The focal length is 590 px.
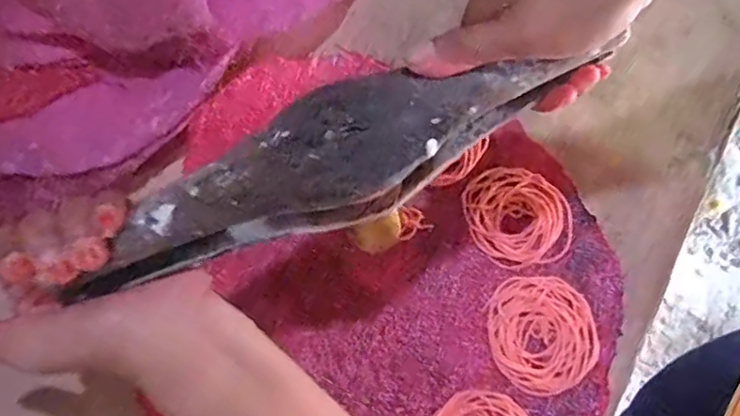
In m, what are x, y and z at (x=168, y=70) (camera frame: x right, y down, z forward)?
(-0.150, -0.103, 0.453)

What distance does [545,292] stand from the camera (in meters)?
0.41

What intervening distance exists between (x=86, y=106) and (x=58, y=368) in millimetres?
234

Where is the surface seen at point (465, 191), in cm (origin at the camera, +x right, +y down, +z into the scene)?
(7.3, -1.3, 44.0)

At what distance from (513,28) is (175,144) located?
0.930 feet

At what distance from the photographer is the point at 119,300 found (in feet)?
0.98

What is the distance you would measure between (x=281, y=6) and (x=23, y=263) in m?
0.28

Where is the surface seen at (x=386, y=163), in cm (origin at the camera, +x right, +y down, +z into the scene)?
(0.8, -2.2, 28.5)

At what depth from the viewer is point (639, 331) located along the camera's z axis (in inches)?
15.49

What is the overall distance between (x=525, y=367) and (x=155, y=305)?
0.779 ft

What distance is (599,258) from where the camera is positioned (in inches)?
16.38

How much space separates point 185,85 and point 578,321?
336 mm

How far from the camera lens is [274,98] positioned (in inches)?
18.09

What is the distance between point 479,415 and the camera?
0.38 meters

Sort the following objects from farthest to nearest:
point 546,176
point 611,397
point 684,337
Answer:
point 684,337 > point 546,176 > point 611,397

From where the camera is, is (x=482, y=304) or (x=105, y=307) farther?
(x=482, y=304)

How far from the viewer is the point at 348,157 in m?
0.28

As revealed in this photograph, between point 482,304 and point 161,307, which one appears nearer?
point 161,307

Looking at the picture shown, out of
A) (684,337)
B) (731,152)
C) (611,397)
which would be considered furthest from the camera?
(731,152)

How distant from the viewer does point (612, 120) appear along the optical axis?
0.45 metres

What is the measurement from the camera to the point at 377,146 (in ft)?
0.93

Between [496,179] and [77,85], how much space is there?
32.8cm

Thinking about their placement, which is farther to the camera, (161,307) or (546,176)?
(546,176)
